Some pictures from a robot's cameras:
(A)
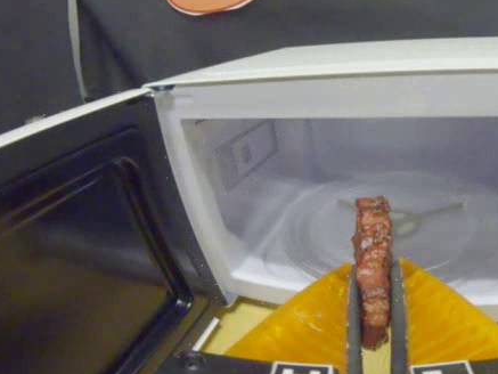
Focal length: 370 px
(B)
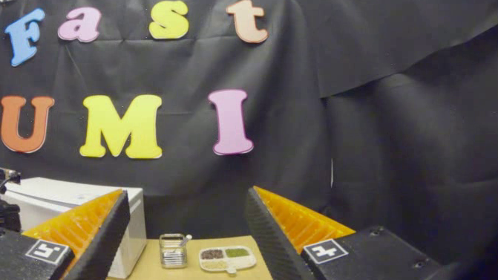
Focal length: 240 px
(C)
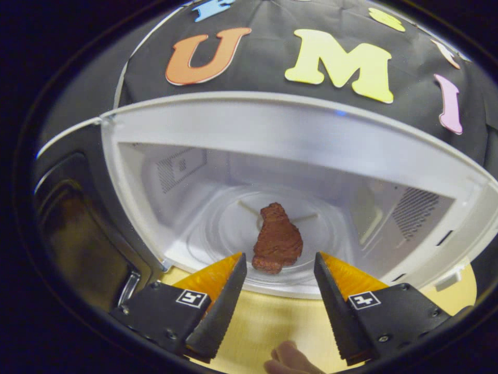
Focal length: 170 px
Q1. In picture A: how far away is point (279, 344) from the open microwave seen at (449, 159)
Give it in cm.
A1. ~44.1 cm

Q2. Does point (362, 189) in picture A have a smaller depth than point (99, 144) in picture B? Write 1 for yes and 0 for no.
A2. 1

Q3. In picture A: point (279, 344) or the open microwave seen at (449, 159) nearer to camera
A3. Point (279, 344)

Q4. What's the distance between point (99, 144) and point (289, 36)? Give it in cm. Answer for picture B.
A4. ~107.7 cm

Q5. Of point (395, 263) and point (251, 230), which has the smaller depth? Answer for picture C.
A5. Point (395, 263)

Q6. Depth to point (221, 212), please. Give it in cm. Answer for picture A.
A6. ~36.4 cm

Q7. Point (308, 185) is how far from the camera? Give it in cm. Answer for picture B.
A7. ~108.1 cm

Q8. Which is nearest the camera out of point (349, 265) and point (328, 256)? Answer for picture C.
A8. Point (349, 265)

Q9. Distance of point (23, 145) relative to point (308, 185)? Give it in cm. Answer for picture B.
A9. ~133.4 cm

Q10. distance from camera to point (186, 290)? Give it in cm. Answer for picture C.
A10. ~7.2 cm

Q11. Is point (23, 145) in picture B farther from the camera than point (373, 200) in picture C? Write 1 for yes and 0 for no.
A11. 1

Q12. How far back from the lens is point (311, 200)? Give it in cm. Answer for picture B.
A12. ~108.3 cm

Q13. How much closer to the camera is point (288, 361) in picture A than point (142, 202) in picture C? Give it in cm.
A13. 8.3 cm

